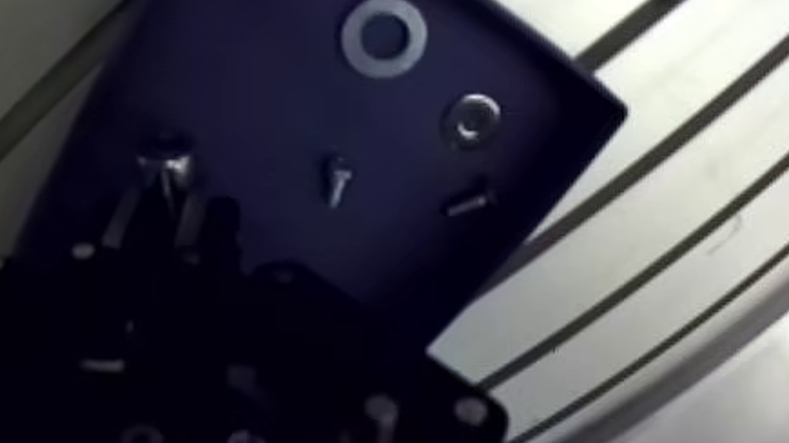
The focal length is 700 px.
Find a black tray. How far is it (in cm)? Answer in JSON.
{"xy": [231, 75], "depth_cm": 18.9}
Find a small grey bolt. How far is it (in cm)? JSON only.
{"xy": [340, 175], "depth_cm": 19.9}
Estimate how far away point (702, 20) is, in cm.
19.9
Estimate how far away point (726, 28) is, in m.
0.20
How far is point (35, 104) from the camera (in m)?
0.20
